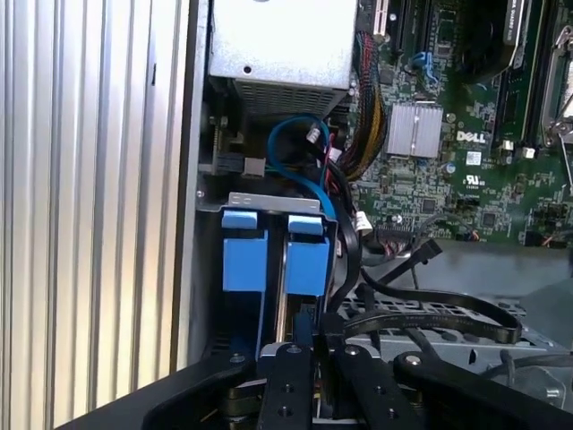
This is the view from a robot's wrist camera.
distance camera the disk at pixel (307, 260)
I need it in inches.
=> 6.8
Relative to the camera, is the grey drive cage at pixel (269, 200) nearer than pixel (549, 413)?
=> No.
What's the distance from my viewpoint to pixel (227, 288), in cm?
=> 17.3
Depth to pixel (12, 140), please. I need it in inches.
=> 11.9
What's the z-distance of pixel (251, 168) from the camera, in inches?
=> 8.7
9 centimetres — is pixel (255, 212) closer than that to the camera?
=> No.
